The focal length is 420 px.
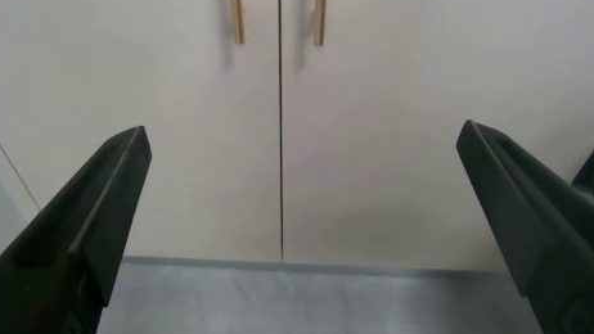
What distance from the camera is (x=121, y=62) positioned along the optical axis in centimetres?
43.0

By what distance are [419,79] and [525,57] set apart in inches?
4.01

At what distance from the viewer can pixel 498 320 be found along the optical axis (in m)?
0.756

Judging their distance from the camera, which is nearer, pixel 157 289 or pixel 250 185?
pixel 250 185

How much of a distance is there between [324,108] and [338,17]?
10.8 centimetres

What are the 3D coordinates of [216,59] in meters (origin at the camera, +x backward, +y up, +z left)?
(-0.425, 0.111, 0.083)

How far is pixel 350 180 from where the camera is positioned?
0.550m

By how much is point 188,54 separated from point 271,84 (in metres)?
0.091

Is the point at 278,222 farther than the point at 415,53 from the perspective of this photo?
Yes

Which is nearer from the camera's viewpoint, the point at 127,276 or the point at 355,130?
the point at 355,130

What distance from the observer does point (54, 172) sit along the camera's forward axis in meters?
0.554

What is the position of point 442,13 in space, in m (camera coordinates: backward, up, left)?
(-0.389, 0.142, -0.134)

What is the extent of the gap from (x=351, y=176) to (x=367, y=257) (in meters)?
0.190

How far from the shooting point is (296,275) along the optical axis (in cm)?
78.8

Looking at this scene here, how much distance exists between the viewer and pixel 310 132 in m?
0.492

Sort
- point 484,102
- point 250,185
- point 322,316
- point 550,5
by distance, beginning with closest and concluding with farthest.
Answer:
point 550,5
point 484,102
point 250,185
point 322,316

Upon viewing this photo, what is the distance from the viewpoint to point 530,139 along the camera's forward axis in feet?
1.644

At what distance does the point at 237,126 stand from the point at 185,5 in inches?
5.92

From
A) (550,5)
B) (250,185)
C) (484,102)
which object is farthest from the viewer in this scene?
(250,185)

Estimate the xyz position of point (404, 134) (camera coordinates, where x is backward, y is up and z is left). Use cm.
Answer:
(-49.4, 3.9, -12.4)

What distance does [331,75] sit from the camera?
17.18 inches

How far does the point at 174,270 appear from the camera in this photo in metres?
0.787

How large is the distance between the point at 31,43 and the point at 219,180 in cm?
26.4
